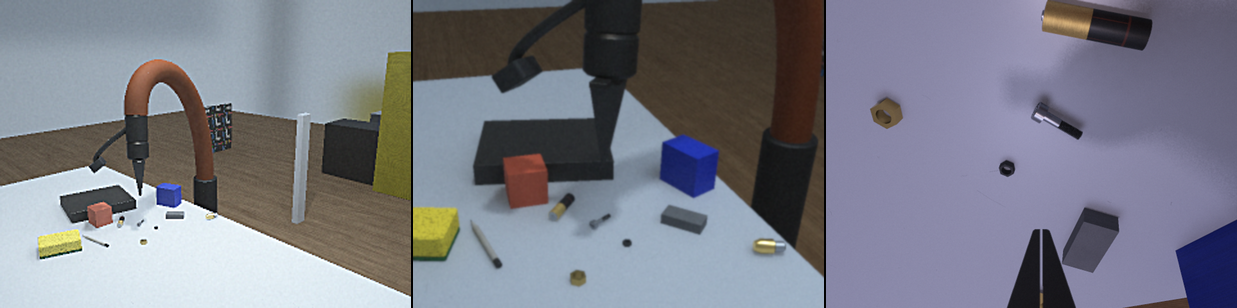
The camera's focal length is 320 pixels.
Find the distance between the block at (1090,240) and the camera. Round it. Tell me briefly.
About 23 centimetres from the camera.
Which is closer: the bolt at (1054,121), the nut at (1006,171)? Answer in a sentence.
The bolt is closest.
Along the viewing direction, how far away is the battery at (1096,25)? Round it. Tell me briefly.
About 15 centimetres.
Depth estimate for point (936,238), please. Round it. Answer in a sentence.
The depth is 28 centimetres.
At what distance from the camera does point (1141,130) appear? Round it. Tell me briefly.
Maybe 19 centimetres.
